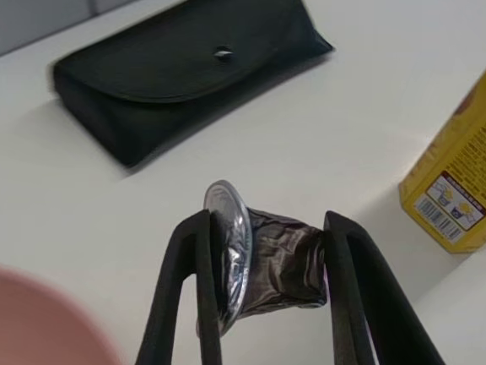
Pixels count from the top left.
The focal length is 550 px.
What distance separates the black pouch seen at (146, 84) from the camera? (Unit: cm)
32 cm.

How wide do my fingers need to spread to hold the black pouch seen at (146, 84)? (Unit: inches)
3 in.

